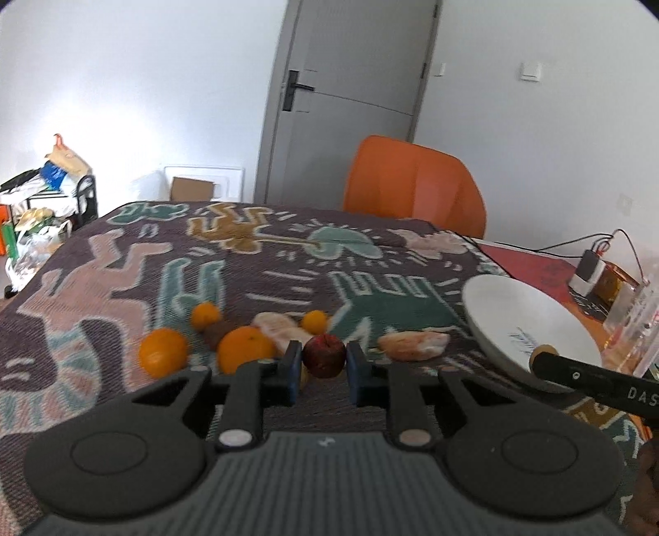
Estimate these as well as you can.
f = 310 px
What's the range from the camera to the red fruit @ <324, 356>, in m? Around 0.132 meters.
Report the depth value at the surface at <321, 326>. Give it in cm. Around 27.0 centimeters.
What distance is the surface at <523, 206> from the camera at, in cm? Around 96.1 centimeters.
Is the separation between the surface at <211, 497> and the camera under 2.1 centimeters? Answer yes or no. No.
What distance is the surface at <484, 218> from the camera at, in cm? Around 85.6 centimeters.
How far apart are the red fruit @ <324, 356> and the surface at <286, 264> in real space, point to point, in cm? Around 24.8 centimeters.
